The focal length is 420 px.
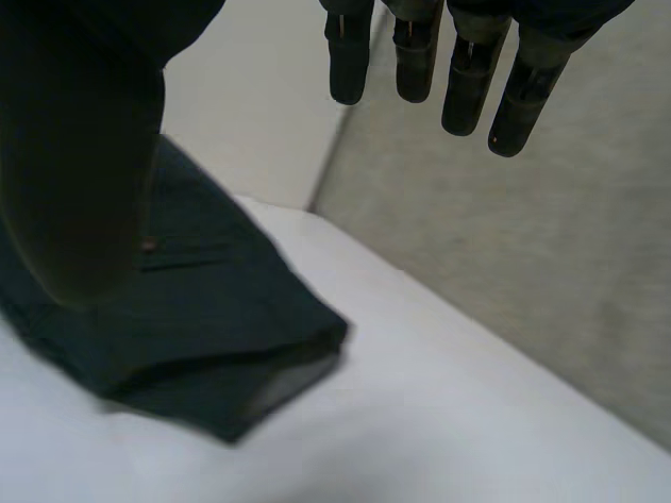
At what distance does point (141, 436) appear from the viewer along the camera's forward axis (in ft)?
0.767

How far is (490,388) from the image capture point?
0.455m

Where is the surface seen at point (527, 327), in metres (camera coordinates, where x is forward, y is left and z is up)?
(0.605, -0.278, -0.109)

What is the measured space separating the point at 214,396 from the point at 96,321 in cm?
10.2

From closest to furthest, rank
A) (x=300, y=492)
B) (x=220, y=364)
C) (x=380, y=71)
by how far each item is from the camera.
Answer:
(x=300, y=492)
(x=220, y=364)
(x=380, y=71)

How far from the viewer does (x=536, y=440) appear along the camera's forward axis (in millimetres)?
390

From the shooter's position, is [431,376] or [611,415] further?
[611,415]

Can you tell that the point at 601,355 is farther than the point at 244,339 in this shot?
Yes

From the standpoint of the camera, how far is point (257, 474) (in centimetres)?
23.9

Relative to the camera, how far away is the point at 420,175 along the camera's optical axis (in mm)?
747

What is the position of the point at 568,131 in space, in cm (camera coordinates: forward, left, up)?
(58.1, -32.5, 16.8)

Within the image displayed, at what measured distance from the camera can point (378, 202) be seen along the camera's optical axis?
0.813 m

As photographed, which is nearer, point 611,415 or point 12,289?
point 12,289

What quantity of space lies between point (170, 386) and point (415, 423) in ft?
0.629

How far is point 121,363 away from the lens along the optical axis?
0.269m

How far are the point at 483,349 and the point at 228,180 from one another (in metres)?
0.514

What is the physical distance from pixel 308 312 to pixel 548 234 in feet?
1.356

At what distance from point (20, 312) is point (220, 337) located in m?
0.137

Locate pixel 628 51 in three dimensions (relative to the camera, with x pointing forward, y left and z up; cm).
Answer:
(53.7, -37.9, 25.8)

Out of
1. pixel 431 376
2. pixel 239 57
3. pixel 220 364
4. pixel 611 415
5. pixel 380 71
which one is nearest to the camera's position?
pixel 220 364

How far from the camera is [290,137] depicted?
81.3 cm

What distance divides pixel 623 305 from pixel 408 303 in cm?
27.0

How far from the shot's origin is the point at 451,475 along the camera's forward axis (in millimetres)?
297
